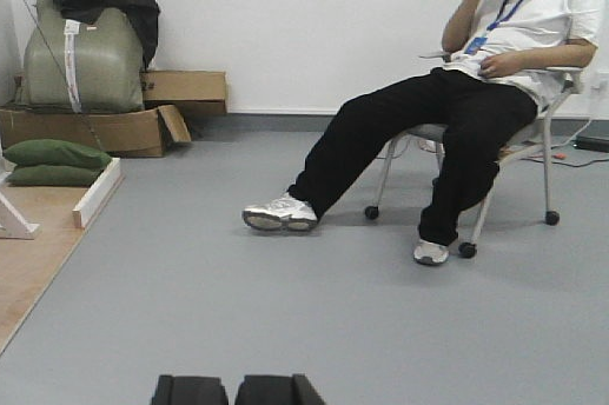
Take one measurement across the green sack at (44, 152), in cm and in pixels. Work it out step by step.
Physical size: about 47.2 cm
Opposite edges: (4, 150), (110, 156)
Size in pixels = sqrt((110 - 4)^2 + (156 - 150)^2) = 106 px
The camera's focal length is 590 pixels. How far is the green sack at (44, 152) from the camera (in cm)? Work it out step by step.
Depth = focal length * physical size / size in pixels = 590 * 47.2 / 106 = 262.7 cm
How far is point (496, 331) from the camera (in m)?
1.717
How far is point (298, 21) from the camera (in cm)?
324.4
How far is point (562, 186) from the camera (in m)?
2.742
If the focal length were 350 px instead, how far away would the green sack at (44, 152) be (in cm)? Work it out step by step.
Depth = focal length * physical size / size in pixels = 350 * 47.2 / 106 = 155.8 cm
